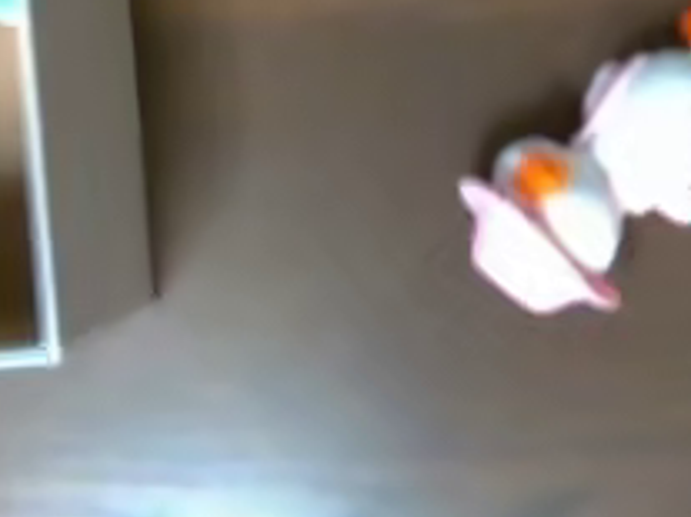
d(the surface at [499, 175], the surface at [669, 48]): 0.086 m.
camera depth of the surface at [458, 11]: 0.395 m.
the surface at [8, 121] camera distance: 0.413 m.
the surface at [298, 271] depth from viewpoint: 0.408 m.
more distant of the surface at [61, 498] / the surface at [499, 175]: The surface at [61, 498].
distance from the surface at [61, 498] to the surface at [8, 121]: 0.140 m.
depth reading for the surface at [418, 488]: 0.410 m.
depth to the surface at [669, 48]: 0.388 m.
